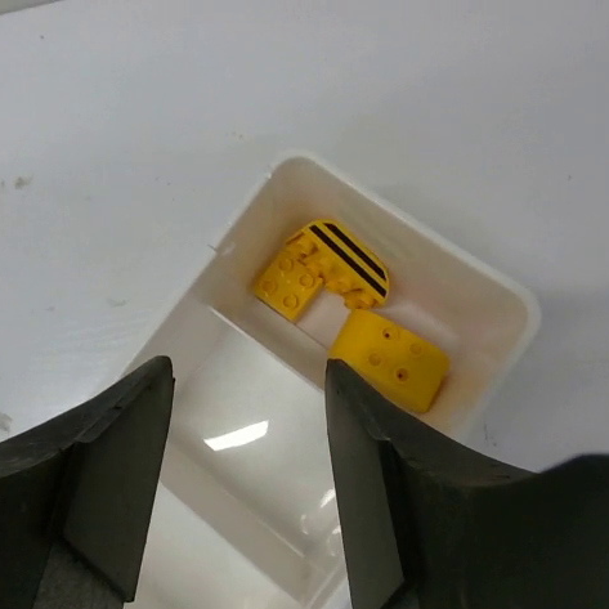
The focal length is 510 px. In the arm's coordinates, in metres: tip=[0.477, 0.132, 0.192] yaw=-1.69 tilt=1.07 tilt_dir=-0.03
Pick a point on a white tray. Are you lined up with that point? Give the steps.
White tray: pixel (245, 531)
Going straight down, the gripper lands at: (303, 389)
Error right in the image ≈ -0.033 m
Error up in the image ≈ -0.081 m
Image right, in the arm's axes = (cos(yaw), sin(yaw)) = (cos(-1.69), sin(-1.69)) = (-0.119, -0.993)
Image up, in the arm's axes = (-sin(yaw), cos(yaw)) = (0.993, -0.119)
Move = error right * image right + error up * image up = -0.033 * (-0.119, -0.993) + (-0.081) * (0.993, -0.119) = (-0.077, 0.042) m
Target = tip + move = (0.477, 0.132) + (-0.077, 0.042) = (0.400, 0.174) m
Length of the move = sqrt((-0.077)^2 + 0.042^2) = 0.088 m
Lined up (within 0.02 m)? 0.088 >= 0.02, so no
